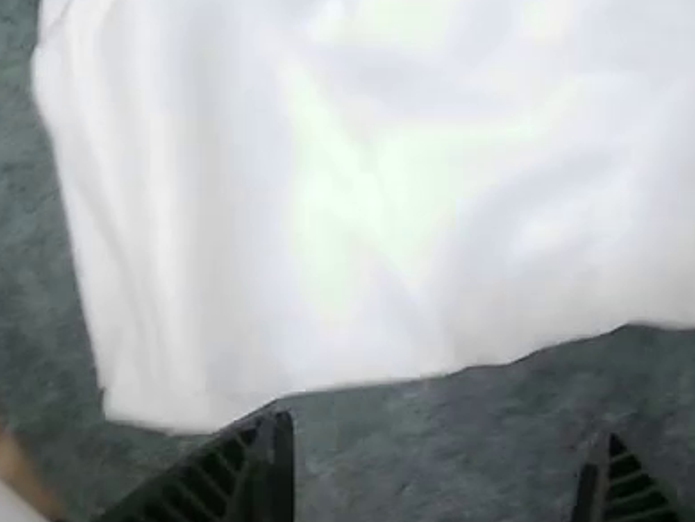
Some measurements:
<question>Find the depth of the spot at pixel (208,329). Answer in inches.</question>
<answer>The distance between the lens and the spot at pixel (208,329) is 9.0in.</answer>
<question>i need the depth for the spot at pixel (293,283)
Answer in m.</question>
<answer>The z-distance from the camera to the spot at pixel (293,283) is 0.225m.</answer>
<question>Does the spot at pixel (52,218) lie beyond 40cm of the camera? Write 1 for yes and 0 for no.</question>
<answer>0</answer>
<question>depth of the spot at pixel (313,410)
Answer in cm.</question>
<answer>From where the picture was taken, the spot at pixel (313,410) is about 23.9cm away.</answer>
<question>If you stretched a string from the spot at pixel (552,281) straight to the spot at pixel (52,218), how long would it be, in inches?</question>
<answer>From the spot at pixel (552,281) to the spot at pixel (52,218) it is 5.5in.</answer>
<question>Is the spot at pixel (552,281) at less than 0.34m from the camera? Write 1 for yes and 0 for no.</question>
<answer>1</answer>
